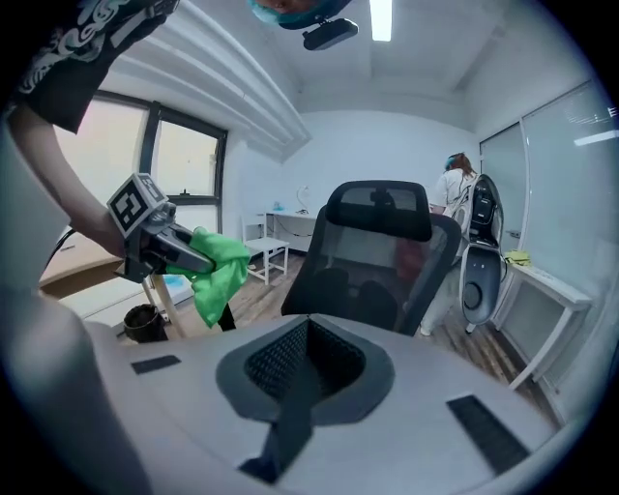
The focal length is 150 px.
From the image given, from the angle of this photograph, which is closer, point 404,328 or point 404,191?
point 404,328

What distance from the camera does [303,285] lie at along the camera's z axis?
1.923 ft

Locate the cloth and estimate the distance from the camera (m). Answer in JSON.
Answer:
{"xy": [218, 272], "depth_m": 0.212}

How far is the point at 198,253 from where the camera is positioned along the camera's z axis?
19.8 centimetres

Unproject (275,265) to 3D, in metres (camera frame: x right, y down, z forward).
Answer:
(-0.497, 0.324, 2.070)

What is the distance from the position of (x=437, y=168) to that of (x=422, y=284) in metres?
2.551

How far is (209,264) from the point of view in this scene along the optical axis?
0.206 meters

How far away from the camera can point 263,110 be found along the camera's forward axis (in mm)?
1440

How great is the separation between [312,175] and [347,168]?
60.5 centimetres

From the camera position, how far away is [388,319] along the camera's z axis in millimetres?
371

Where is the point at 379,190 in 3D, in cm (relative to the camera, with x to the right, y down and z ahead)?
(25.7, -19.1, 48.6)

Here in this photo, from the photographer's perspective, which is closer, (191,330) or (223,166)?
(191,330)

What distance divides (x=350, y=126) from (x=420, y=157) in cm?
125.4

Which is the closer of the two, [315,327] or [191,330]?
[315,327]

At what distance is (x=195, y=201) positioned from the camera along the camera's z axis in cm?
143.1

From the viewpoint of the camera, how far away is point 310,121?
7.298ft

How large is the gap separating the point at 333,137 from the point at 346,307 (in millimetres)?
2670

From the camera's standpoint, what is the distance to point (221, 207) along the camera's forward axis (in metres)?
1.761
